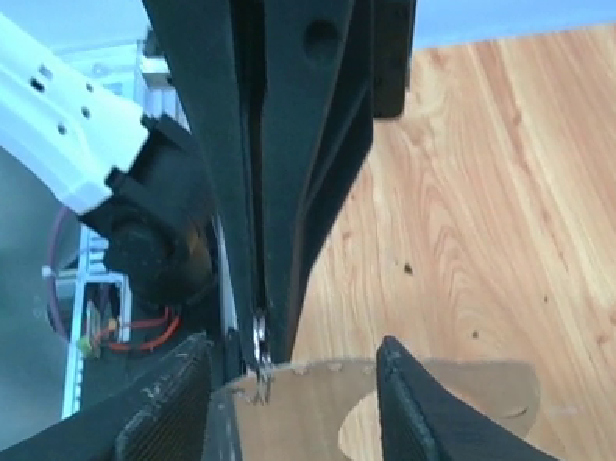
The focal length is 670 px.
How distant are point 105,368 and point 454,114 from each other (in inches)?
14.72

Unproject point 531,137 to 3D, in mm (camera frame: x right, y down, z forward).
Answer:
(197, -81, 594)

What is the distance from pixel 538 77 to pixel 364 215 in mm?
231

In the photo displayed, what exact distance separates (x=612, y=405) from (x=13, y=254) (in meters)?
0.480

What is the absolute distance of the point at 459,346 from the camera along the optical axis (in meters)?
0.481

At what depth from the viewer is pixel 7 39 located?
37.8 cm

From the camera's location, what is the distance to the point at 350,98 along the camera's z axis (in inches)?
6.99

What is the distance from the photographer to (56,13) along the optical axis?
68.4 centimetres

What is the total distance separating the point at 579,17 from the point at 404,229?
36.7 centimetres

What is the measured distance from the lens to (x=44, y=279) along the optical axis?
0.548 metres

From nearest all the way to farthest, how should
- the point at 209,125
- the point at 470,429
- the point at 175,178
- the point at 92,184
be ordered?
the point at 470,429 → the point at 209,125 → the point at 92,184 → the point at 175,178

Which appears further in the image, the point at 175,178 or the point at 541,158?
the point at 541,158

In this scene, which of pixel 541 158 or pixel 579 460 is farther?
pixel 541 158

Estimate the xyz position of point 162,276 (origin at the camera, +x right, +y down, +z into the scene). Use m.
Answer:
(-0.099, 0.032, 0.459)

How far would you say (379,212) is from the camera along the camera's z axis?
1.835ft

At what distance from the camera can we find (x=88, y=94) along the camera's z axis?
1.318ft

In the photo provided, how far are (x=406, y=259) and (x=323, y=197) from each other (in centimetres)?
34.9

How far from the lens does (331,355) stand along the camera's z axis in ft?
1.592

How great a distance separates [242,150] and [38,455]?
8.4 centimetres

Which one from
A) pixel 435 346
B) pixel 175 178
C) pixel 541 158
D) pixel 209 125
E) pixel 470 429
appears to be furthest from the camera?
pixel 541 158

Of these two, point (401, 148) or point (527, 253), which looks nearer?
point (527, 253)

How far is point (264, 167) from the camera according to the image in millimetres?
152

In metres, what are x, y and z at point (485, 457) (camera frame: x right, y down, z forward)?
(0.022, 0.028, 0.080)
